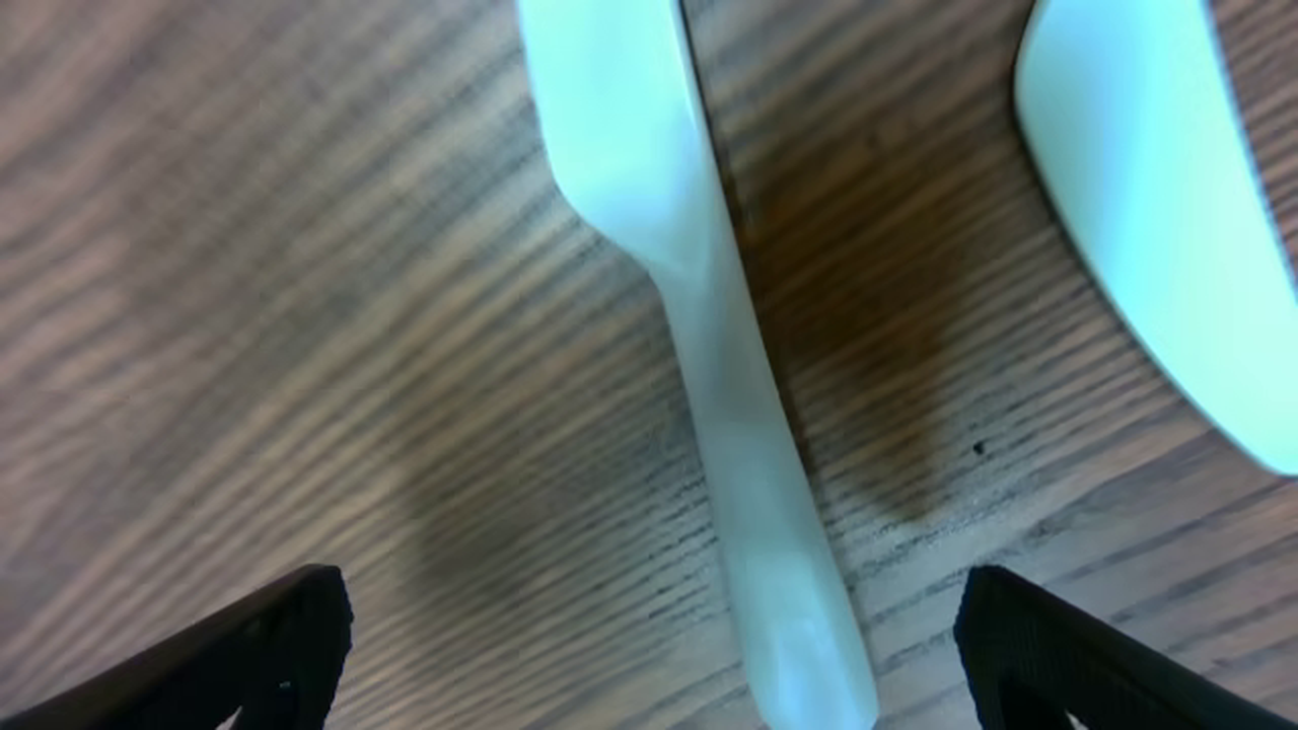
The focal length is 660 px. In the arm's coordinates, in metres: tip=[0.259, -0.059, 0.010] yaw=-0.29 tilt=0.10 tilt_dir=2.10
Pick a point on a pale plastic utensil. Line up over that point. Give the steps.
Pale plastic utensil: pixel (1132, 130)
Going straight down, the gripper lands at: (652, 517)
Gap right in the picture ≈ 0.064 m
Gap up in the picture ≈ 0.064 m
Picture right, in the arm's axes = (cos(yaw), sin(yaw)) = (cos(-0.29), sin(-0.29)) = (0.958, -0.286)
Picture up, in the arm's axes = (-sin(yaw), cos(yaw)) = (0.286, 0.958)
Move = gap right · picture right + gap up · picture up = 0.064 · (0.958, -0.286) + 0.064 · (0.286, 0.958) = (0.080, 0.043) m
Target = tip + move = (0.259, -0.059) + (0.080, 0.043) = (0.339, -0.016) m
Distance to move = √(0.080² + 0.043²) = 0.091 m
Lined up before moving (within 0.02 m)? 0.091 ≥ 0.02, so no
